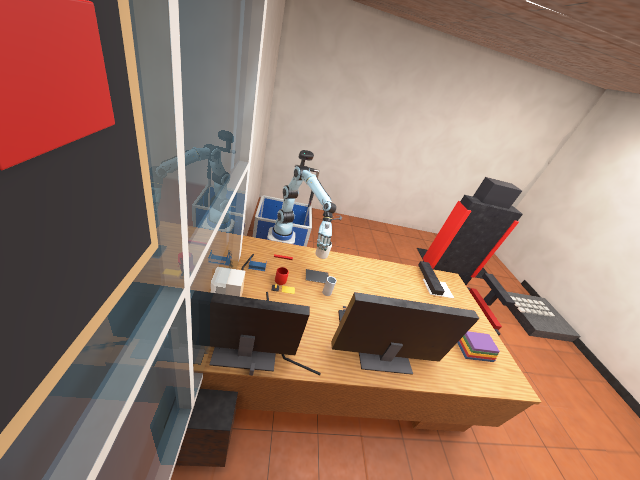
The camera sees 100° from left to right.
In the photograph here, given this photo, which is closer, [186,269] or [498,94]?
[186,269]

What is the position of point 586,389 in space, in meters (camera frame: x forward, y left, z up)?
(2.786, -2.771, -1.554)

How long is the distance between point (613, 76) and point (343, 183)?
10.132 ft

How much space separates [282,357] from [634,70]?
3.607 metres

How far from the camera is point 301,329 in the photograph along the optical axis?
1300 mm

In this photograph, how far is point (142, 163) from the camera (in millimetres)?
390

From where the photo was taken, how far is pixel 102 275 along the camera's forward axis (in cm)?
31.8

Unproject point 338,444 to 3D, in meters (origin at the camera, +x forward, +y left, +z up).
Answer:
(1.842, -0.127, -1.406)

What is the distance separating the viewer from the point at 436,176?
164.88 inches

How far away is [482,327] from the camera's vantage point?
80.59 inches

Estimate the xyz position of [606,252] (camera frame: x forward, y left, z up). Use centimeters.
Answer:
(318.2, -340.2, -14.8)

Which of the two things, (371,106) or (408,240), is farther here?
(408,240)

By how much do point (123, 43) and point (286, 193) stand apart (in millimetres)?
1972

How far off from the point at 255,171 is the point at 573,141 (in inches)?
174.04

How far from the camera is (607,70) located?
8.312 ft

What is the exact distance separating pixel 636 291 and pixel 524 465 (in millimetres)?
2322

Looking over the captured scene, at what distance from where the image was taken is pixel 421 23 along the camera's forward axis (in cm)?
301.9

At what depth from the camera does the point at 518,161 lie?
13.416ft

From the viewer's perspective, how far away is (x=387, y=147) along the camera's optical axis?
3.896 m

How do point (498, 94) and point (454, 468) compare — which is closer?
point (454, 468)

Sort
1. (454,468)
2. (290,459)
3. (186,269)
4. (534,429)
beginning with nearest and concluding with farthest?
1. (186,269)
2. (290,459)
3. (454,468)
4. (534,429)

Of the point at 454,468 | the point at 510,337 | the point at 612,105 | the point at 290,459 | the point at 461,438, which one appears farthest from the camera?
the point at 612,105

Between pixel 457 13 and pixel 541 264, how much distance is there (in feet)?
11.499
